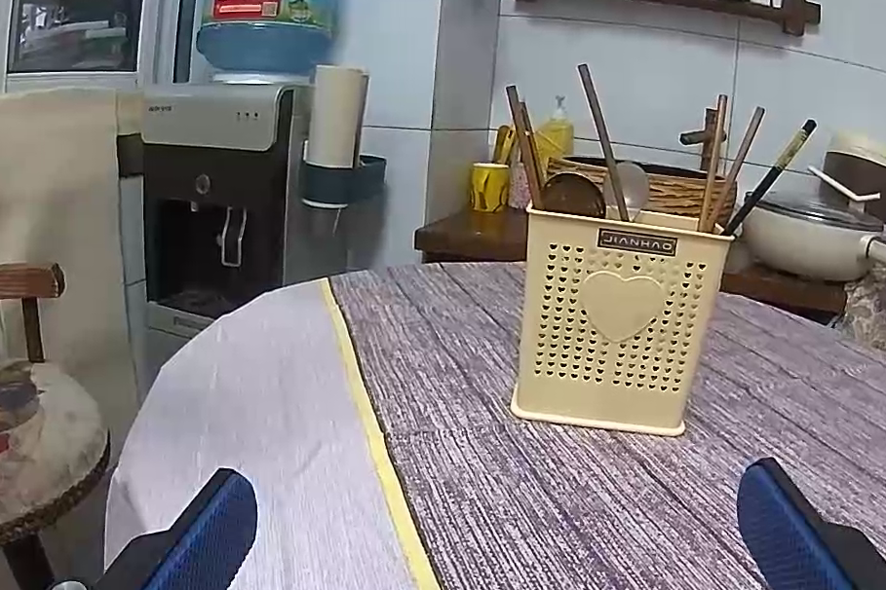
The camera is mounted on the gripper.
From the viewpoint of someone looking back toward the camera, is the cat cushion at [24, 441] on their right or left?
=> right
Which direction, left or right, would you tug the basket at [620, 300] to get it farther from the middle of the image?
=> right
